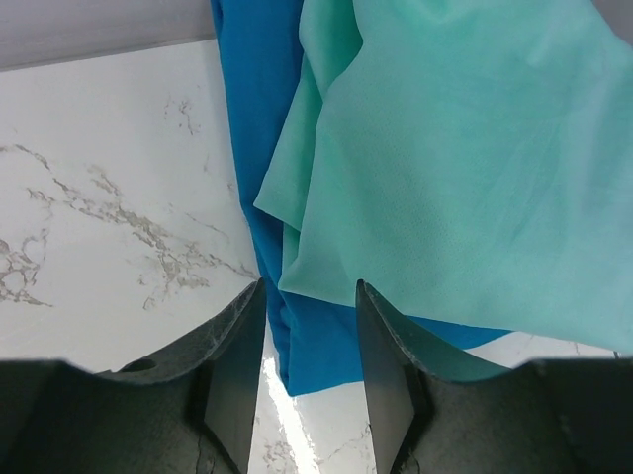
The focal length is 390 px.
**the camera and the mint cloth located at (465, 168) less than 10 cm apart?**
no

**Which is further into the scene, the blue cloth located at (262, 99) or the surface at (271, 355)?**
That's the surface at (271, 355).

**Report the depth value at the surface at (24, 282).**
17.8 cm.

